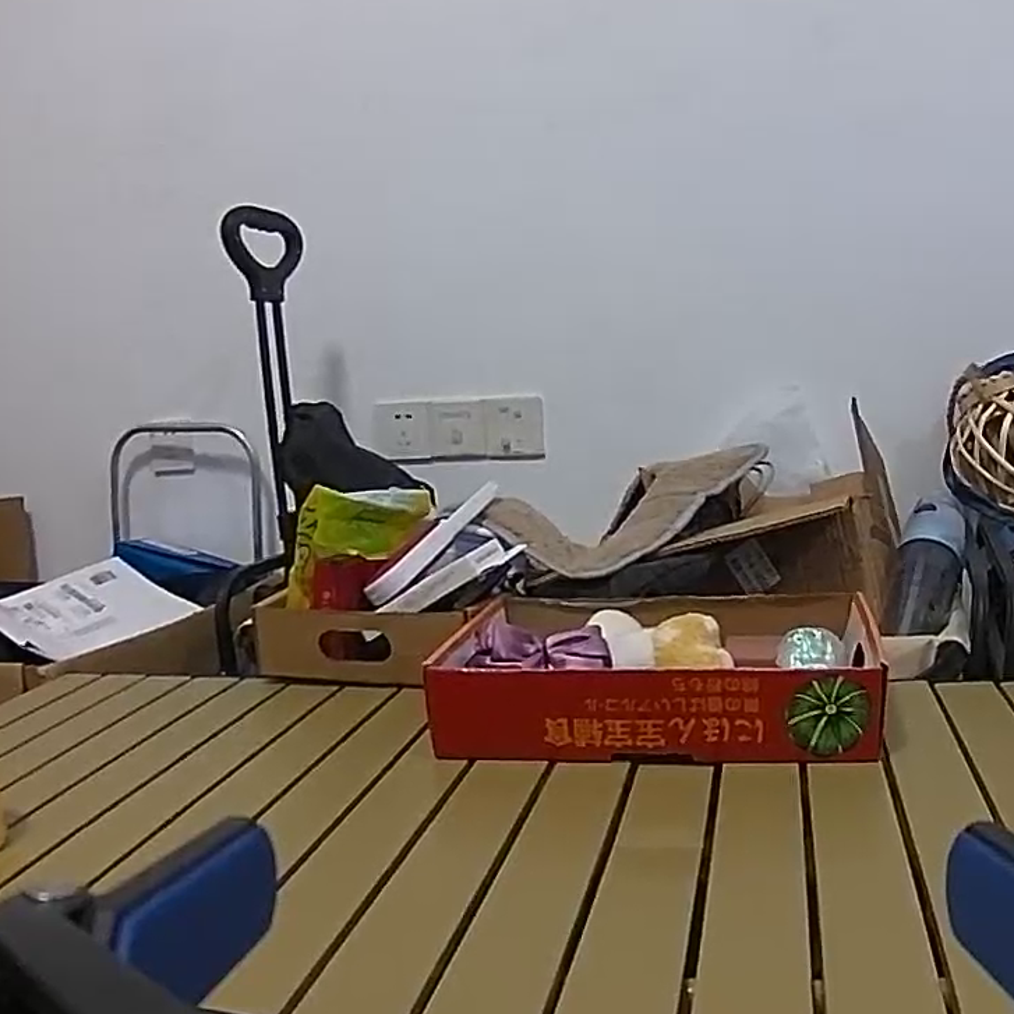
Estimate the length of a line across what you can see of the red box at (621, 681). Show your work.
Real size ≈ 32.6 cm
Endpoints: (424, 685), (886, 676)
Apparent size = √((886 − 424)² + (685 − 676)²) = 462 px
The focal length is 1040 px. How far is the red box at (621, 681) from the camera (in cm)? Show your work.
Depth = focal length × real size / apparent size = 1040 × 32.6 / 462 = 73.4 cm
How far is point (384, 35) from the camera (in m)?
1.41
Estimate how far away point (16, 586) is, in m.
1.53
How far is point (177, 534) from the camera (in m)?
1.62
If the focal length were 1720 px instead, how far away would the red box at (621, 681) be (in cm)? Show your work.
Depth = focal length × real size / apparent size = 1720 × 32.6 / 462 = 121.4 cm
